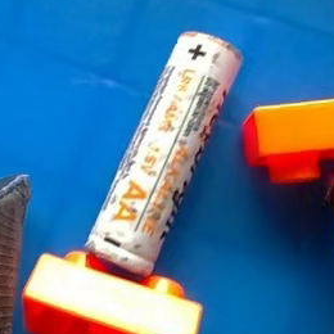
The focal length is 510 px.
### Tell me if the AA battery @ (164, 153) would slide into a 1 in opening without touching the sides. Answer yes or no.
Yes.

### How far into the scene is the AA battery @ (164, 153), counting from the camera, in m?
0.102 m.

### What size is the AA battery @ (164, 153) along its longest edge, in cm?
5.1 cm.

